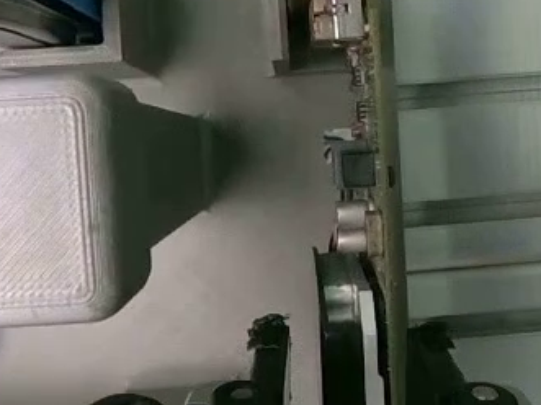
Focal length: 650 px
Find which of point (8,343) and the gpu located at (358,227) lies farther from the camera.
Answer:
That would be point (8,343).
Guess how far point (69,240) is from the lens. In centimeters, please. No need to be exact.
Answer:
Approximately 7cm.
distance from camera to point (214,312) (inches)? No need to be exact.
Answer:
It's roughly 9in from the lens.
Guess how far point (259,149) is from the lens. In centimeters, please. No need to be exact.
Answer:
Its depth is about 21cm.
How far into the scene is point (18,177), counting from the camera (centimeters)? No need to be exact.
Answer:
The depth is 7cm.
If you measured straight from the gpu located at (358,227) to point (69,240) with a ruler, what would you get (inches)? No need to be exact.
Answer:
I get 3in.
